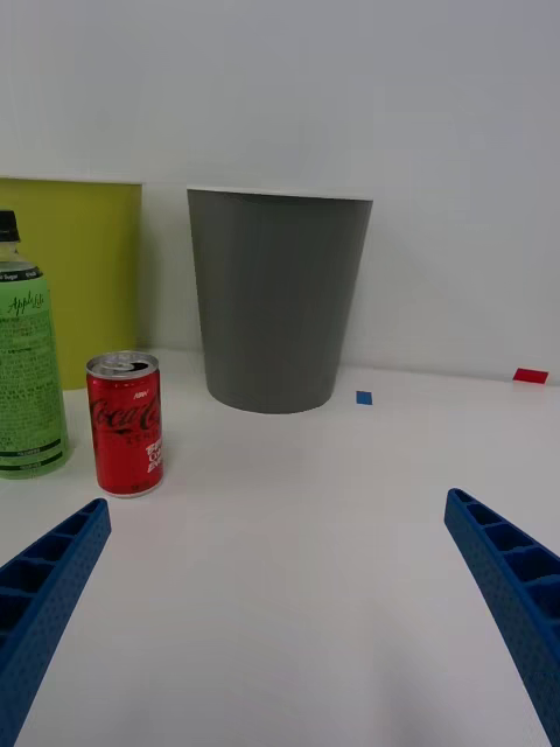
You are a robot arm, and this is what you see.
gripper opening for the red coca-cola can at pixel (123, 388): 4.9 cm
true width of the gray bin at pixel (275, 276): 16.6 cm
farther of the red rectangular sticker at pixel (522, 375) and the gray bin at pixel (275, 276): The red rectangular sticker
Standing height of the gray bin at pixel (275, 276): 22.3 cm
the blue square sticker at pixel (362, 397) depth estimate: 57.2 cm
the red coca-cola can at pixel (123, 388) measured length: 11.2 cm
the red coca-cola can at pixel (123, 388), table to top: 10.5 cm
